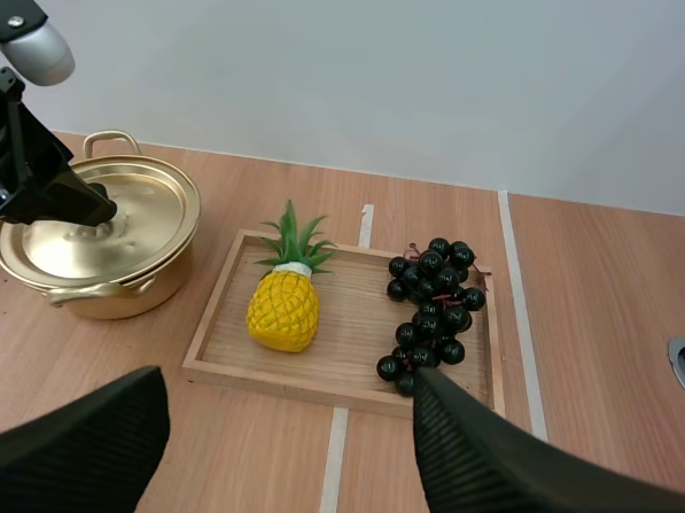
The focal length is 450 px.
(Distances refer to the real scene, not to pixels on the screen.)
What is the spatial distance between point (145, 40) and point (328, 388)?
409 millimetres

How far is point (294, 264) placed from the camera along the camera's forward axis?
387mm

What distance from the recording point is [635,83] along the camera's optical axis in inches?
17.34

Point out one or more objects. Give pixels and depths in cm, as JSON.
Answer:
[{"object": "dark grapes", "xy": [431, 313], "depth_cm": 37.6}, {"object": "pot", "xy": [98, 233], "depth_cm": 37.6}, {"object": "wooden tray", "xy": [349, 371], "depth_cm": 37.9}]

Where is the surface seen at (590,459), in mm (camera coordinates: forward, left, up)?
(349, -198, -163)

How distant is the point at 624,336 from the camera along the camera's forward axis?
428 millimetres

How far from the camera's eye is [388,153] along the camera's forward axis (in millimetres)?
542

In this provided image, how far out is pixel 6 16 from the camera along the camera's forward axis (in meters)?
0.23

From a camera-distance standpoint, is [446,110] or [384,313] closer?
[384,313]

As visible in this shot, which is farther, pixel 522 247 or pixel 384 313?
pixel 522 247

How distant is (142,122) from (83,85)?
0.07 metres

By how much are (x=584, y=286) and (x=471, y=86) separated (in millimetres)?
242

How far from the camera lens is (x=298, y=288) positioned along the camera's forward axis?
366 millimetres

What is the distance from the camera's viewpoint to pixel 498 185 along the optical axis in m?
0.56

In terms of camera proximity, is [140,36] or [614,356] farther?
[140,36]

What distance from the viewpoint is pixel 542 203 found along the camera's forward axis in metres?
0.55

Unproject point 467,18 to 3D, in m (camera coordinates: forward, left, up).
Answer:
(0.416, -0.117, 0.222)

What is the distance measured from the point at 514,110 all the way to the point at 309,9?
0.24 metres
